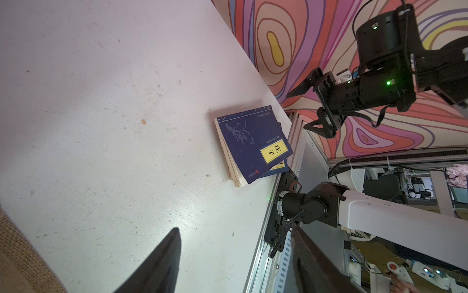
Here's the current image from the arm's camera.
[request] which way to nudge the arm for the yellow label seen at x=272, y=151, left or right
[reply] right
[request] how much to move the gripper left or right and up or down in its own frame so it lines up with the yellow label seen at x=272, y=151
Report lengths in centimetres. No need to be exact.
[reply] 9cm to the right and 10cm down
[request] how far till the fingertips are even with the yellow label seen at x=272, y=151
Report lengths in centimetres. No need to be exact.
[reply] 27cm
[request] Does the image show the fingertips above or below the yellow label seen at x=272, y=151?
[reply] below
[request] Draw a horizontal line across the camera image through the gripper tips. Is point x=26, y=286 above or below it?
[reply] below
